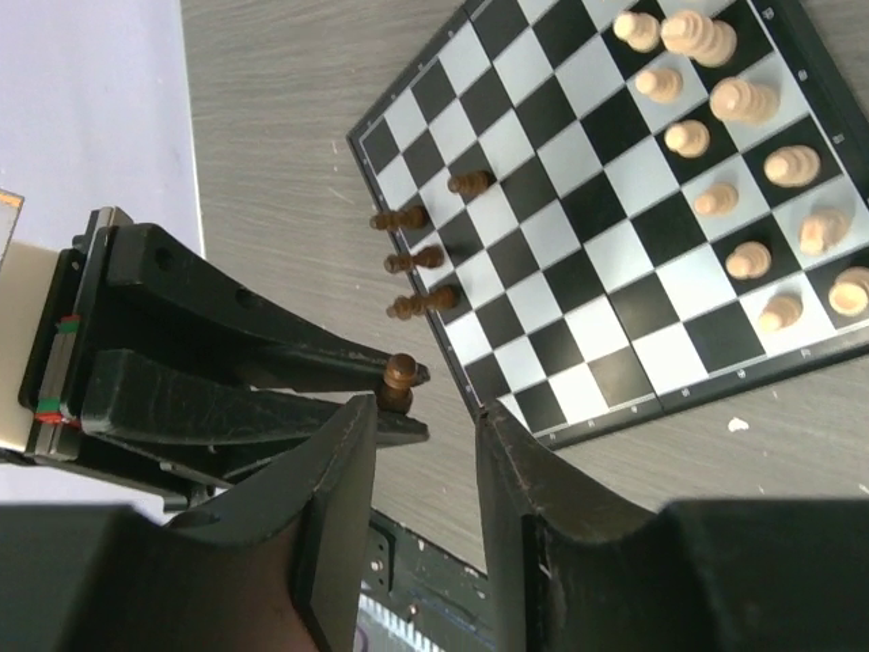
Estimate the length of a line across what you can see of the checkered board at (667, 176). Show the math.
Real size ≈ 24.3 cm
Edge pixels: (443, 246), (862, 117)
Apparent size = sqrt((862 - 443)^2 + (246 - 117)^2) = 438 px
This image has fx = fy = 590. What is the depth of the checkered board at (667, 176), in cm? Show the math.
Distance from the camera = focal length * real size / apparent size = 590 * 24.3 / 438 = 32.7 cm
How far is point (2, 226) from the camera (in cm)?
12.3
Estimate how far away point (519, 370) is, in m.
0.395
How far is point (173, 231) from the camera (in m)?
0.743
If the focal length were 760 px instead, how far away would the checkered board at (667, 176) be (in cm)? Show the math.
Distance from the camera = focal length * real size / apparent size = 760 * 24.3 / 438 = 42.2 cm
